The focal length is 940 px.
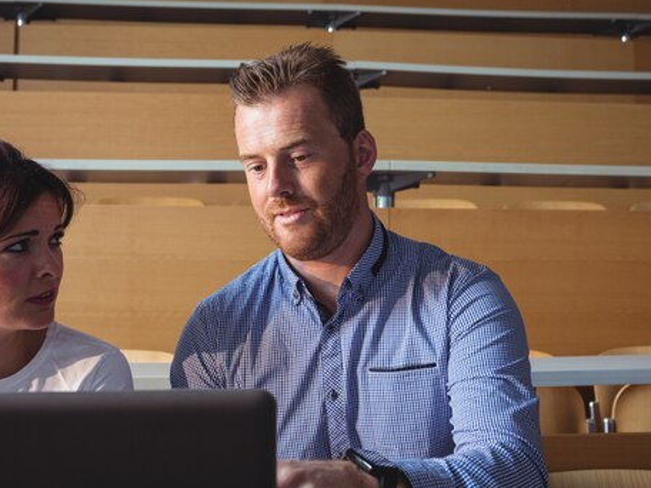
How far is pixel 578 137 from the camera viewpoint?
2.64 m

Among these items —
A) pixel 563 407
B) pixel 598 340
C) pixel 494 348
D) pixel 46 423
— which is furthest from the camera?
pixel 598 340

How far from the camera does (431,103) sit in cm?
262

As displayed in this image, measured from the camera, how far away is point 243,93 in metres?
0.81

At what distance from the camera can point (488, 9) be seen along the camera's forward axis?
11.8ft

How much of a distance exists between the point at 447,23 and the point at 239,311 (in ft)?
8.70

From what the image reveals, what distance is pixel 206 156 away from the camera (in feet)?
8.36

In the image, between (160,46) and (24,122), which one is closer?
(24,122)

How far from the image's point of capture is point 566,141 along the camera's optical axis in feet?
8.64

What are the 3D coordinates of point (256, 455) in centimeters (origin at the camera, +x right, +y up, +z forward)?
(-2, -7, 32)

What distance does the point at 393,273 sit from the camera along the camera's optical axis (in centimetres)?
84

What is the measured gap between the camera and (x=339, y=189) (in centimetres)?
81

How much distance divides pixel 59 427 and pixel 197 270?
164 centimetres

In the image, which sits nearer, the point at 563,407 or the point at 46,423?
the point at 46,423

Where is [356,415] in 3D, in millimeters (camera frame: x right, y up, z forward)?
(26, -145, 796)

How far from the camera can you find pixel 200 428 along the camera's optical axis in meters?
0.32

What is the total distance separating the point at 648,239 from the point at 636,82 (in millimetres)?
952

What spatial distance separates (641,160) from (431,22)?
99 centimetres

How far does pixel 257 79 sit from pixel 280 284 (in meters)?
0.18

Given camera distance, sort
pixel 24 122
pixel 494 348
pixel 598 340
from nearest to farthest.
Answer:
pixel 494 348 → pixel 598 340 → pixel 24 122

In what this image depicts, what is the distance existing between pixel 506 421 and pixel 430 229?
52.2 inches

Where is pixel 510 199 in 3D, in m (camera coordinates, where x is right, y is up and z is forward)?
(0.57, 0.14, 2.91)

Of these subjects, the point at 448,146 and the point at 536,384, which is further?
the point at 448,146
